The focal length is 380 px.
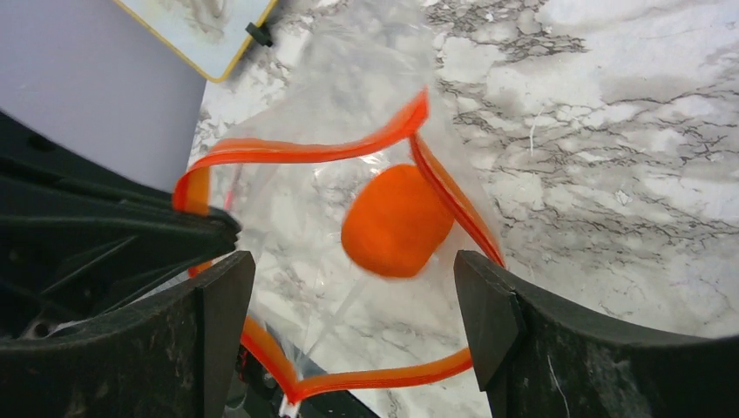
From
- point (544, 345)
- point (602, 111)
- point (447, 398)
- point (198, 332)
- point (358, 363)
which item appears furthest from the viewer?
point (358, 363)

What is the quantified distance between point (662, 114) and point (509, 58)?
0.12 metres

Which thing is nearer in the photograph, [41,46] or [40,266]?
[40,266]

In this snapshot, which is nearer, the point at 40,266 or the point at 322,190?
the point at 40,266

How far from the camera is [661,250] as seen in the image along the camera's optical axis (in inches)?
9.98

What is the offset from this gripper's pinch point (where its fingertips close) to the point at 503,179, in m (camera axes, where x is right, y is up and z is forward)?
(0.118, 0.045, 0.171)

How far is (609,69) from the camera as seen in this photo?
27.8 centimetres

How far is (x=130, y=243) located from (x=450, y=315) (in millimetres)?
269

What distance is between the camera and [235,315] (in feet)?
0.41

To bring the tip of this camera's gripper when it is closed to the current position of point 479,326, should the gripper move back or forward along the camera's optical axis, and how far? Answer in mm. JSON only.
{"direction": "back", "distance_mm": 31}

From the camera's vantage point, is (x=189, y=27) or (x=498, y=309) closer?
(x=498, y=309)

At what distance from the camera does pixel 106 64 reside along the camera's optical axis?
53.6cm

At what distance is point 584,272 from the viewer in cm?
28.0

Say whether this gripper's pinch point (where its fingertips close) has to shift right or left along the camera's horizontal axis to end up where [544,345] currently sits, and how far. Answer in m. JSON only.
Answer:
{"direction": "right", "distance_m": 0.042}

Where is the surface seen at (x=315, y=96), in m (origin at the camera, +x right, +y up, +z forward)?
(-0.070, 0.141, 0.461)

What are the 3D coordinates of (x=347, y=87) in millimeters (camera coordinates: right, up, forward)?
(-29, 142, 431)

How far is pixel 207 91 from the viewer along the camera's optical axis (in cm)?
61.2

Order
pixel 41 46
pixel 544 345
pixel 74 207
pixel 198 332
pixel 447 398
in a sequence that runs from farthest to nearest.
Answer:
pixel 41 46, pixel 447 398, pixel 74 207, pixel 198 332, pixel 544 345

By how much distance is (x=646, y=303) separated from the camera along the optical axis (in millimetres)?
257

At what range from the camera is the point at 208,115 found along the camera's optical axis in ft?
1.99

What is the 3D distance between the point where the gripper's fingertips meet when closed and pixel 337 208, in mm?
284

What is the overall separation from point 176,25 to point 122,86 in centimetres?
13.5

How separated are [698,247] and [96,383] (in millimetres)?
315

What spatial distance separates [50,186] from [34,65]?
0.50 meters

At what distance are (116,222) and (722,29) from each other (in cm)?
35.7

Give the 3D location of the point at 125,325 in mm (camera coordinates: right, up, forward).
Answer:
(-50, -23, 76)

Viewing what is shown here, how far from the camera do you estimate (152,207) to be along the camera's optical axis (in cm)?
14.4
